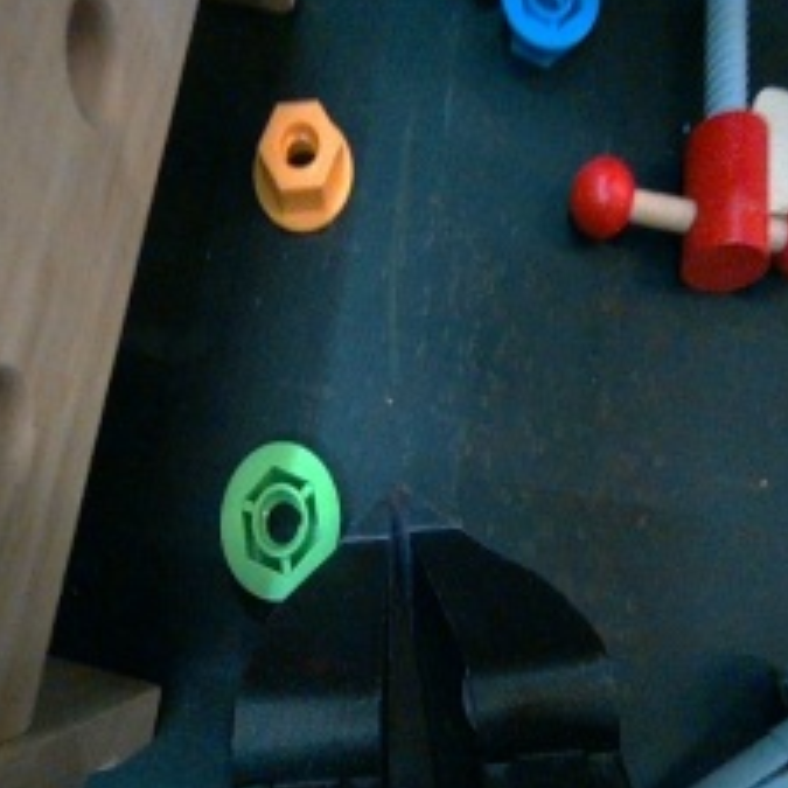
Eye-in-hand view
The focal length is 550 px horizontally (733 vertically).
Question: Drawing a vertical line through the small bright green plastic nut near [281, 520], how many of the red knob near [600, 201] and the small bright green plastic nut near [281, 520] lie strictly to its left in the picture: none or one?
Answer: None.

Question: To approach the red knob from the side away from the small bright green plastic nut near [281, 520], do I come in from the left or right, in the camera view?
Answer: Right.

